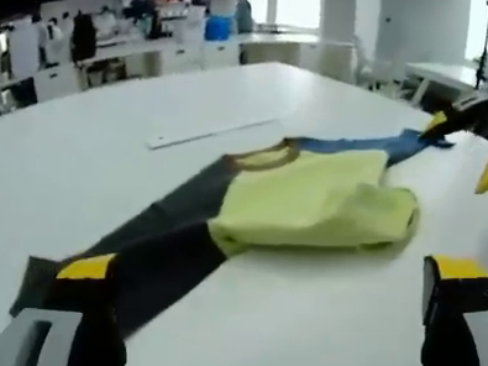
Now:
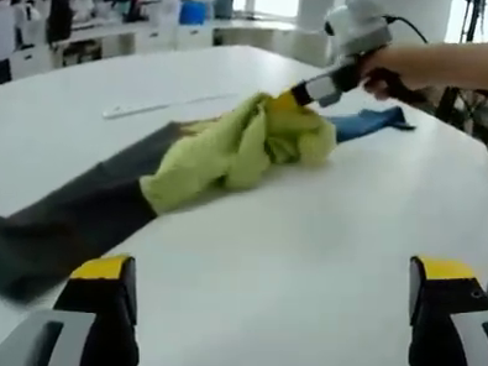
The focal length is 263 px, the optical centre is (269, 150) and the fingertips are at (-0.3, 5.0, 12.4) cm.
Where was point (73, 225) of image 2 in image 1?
[134, 272]
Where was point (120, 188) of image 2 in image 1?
[184, 231]
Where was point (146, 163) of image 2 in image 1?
[209, 203]
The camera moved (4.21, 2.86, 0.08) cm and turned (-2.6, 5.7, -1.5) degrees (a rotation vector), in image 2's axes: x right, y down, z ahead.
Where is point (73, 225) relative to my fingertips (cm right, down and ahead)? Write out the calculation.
In image 1: (134, 272)
Lens distortion: too large to triangulate
Depth: about 19.7 cm
Right of the camera: about -19.3 cm
Down from the camera: about 7.3 cm
From the fingertips = (right, down, depth) - fingertips = (-19.3, 7.3, 19.7) - (-0.3, 5.0, 12.4) = (-19.0, 2.3, 7.3) cm
Is that point where the fingertips would close? no
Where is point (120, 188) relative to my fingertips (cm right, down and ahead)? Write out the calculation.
In image 1: (184, 231)
Lens distortion: too large to triangulate
Depth: about 23.5 cm
Right of the camera: about -15.2 cm
Down from the camera: about 3.8 cm
From the fingertips = (right, down, depth) - fingertips = (-15.2, 3.8, 23.5) - (-0.3, 5.0, 12.4) = (-14.9, -1.2, 11.1) cm
Is that point where the fingertips would close? no
